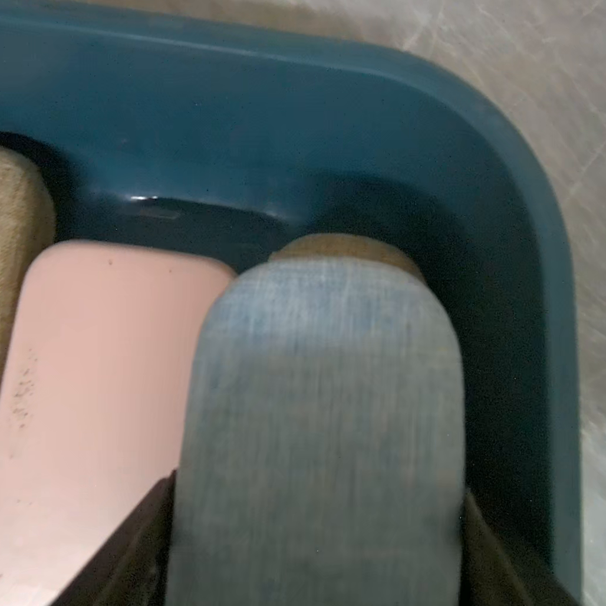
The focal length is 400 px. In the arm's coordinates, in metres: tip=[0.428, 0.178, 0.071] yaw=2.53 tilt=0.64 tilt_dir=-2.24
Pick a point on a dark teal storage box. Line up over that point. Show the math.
Dark teal storage box: pixel (220, 139)
Spot straight below the gripper: (305, 501)
Gap right in the picture: about -0.027 m
Gap up in the picture: about 0.094 m
Picture right, in the arm's axes = (cos(yaw), sin(yaw)) = (cos(2.53), sin(2.53)) = (-0.819, 0.574)
Picture up, in the arm's axes = (-sin(yaw), cos(yaw)) = (-0.574, -0.819)
Move = gap right * picture right + gap up * picture up = -0.027 * (-0.819, 0.574) + 0.094 * (-0.574, -0.819) = (-0.032, -0.092) m
Goal = tip + move = (0.428, 0.178) + (-0.032, -0.092) = (0.396, 0.086) m
Distance to move = sqrt((-0.032)^2 + (-0.092)^2) = 0.097 m
Lined up before the move (within 0.02 m)? 0.097 >= 0.02, so no
